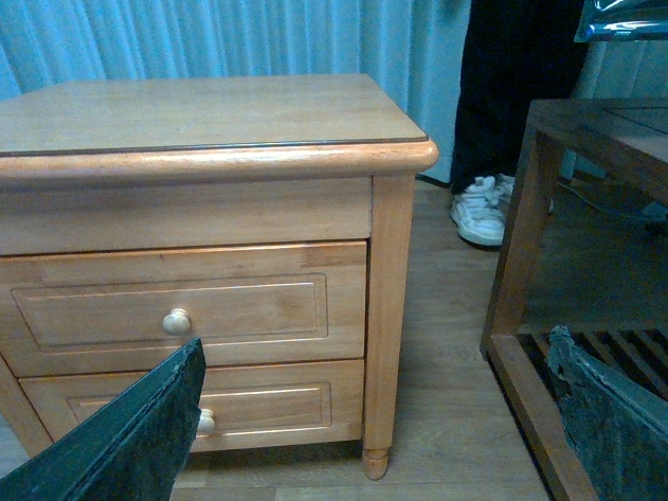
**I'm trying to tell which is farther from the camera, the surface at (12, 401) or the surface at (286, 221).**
The surface at (12, 401)

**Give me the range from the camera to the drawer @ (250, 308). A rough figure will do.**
16 in

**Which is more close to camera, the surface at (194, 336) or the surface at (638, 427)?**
The surface at (638, 427)

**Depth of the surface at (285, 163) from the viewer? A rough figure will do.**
13 in

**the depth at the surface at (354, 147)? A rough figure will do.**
13 in

